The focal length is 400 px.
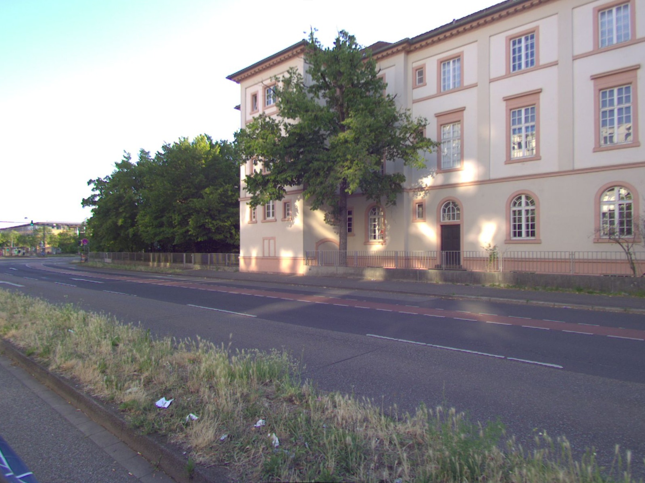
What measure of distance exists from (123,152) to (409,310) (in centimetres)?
4315

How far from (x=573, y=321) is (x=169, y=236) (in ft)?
91.1

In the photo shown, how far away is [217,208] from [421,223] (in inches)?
606

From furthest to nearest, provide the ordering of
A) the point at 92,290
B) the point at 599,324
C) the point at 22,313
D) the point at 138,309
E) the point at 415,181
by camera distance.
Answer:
the point at 415,181 → the point at 92,290 → the point at 138,309 → the point at 599,324 → the point at 22,313

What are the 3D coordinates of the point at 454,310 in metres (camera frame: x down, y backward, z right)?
(1.78, -10.83, 3.50)

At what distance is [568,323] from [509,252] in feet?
37.3

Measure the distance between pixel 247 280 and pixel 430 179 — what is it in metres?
11.4

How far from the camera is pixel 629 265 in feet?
54.2

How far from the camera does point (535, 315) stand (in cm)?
1004

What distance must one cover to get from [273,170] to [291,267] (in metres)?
5.62

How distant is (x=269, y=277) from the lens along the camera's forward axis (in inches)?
892

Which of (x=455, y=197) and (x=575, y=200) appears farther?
(x=455, y=197)

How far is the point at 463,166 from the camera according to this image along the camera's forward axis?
2111 cm

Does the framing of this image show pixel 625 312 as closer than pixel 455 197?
Yes

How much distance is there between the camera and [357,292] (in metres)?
15.6

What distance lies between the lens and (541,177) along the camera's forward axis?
61.1 feet

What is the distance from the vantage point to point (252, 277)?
77.0 ft

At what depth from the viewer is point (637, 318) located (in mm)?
9572

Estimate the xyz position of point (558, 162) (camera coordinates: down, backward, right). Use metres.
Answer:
(-3.43, -18.30, 10.53)

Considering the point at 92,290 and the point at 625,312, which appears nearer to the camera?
the point at 625,312

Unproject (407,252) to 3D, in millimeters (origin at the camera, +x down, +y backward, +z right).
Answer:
(590, -22983, 4830)

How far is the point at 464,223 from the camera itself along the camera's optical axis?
21.0 metres

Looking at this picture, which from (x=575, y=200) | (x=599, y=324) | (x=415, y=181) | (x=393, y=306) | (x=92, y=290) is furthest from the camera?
(x=415, y=181)
